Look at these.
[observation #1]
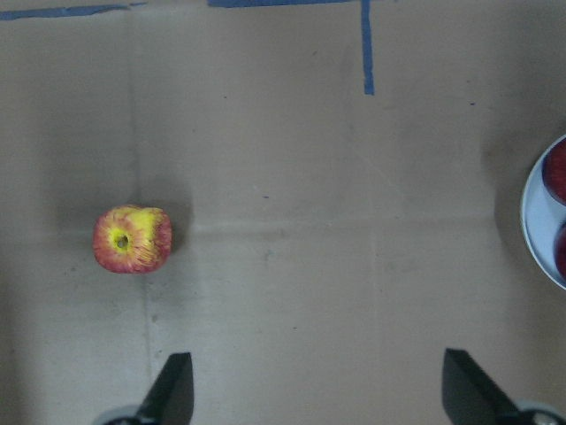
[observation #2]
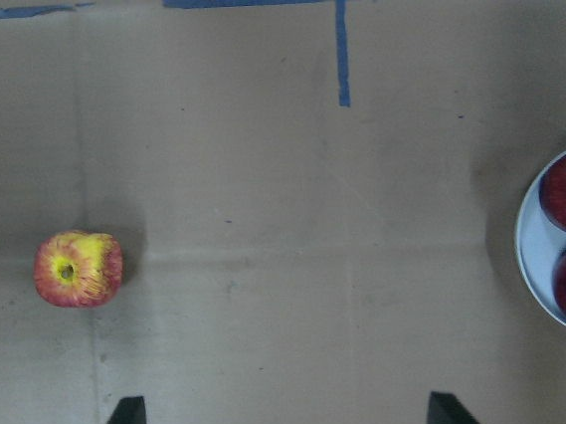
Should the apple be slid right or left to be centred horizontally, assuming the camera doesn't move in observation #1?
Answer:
Right.
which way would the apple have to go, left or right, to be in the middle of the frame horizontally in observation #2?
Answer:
Right.
